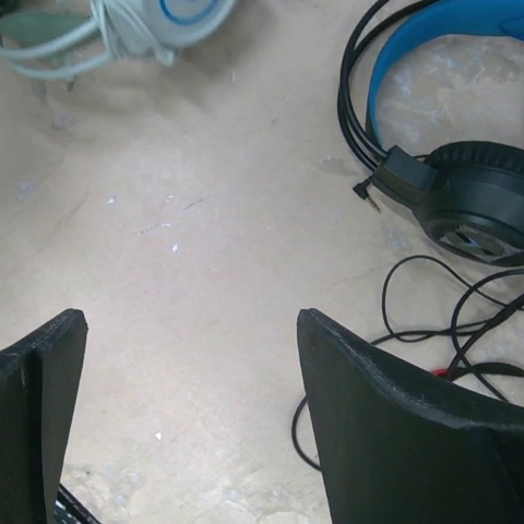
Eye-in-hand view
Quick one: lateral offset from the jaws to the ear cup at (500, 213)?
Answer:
19.1 cm right
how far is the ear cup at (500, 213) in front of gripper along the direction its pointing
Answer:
Roughly 12.9 cm
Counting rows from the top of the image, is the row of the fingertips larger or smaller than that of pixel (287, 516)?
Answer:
Smaller
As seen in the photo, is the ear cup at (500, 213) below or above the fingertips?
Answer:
Above
